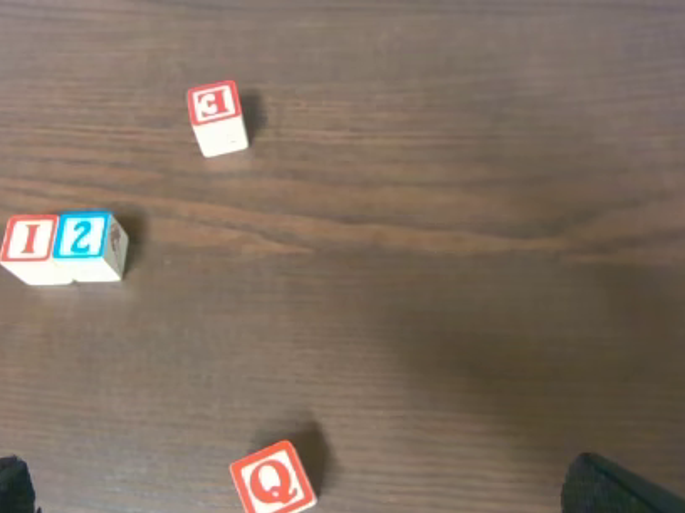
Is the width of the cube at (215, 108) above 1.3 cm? Yes.
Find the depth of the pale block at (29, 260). Around 29.7 cm.
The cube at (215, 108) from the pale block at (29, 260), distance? Around 13.8 cm.
